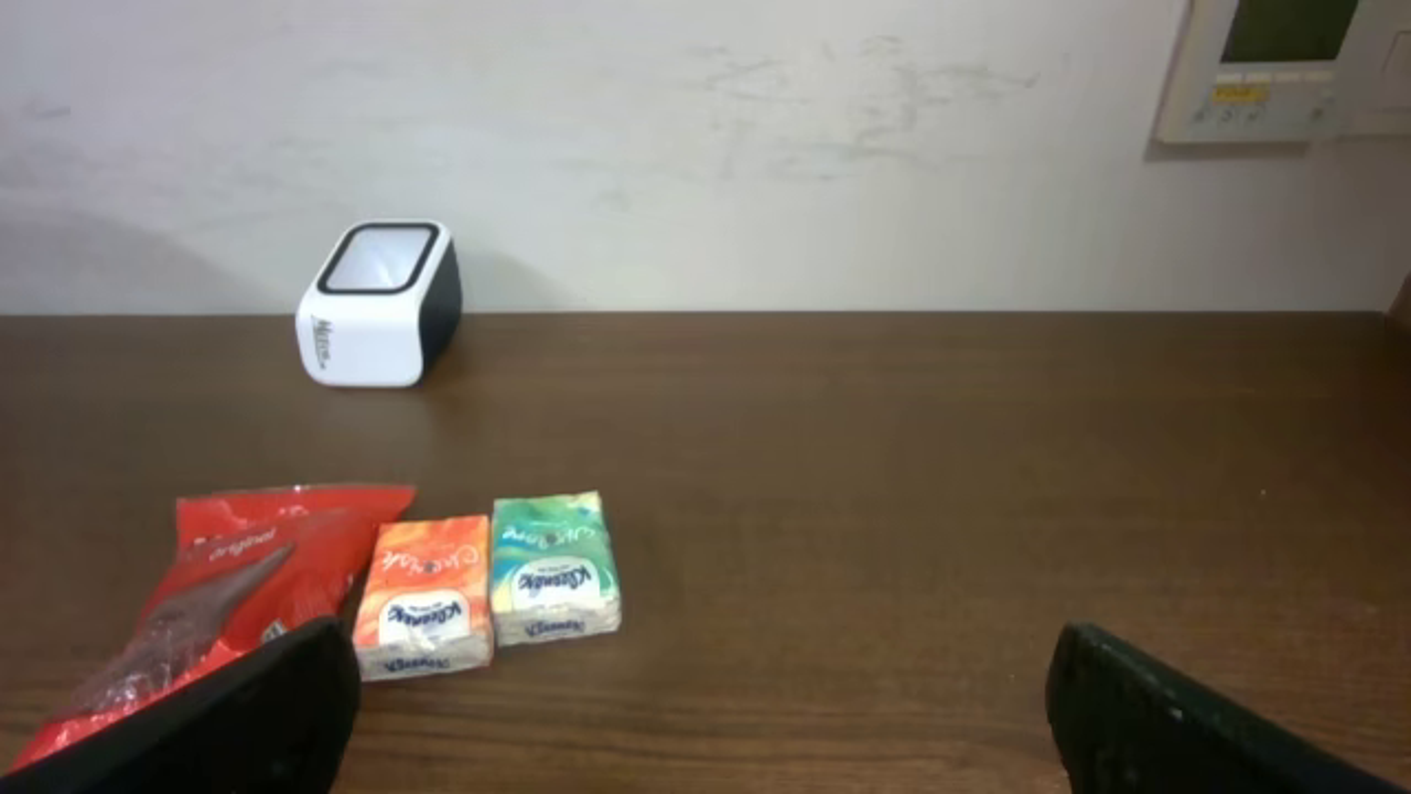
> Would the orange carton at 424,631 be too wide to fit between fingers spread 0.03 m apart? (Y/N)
Y
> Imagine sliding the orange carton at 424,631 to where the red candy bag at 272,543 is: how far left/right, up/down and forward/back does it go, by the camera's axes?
Left by 0.084 m; up by 0.027 m; forward by 0.037 m
